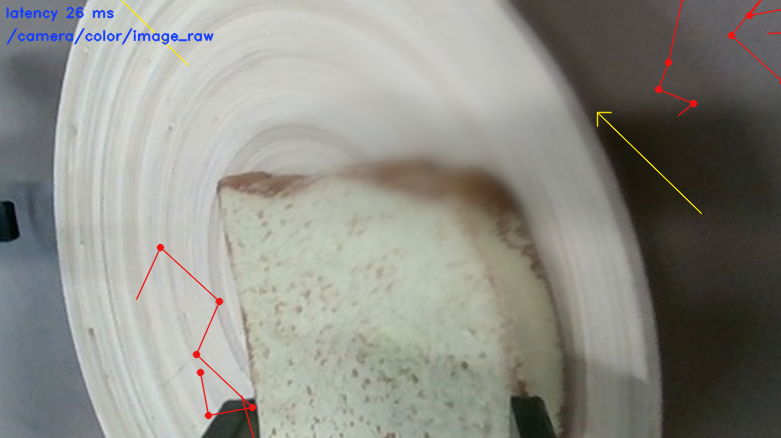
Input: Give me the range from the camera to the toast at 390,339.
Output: 20.7 centimetres
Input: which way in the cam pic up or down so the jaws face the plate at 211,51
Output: up
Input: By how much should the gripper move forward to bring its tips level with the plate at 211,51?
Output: 11.8 centimetres
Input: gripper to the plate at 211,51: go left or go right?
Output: left
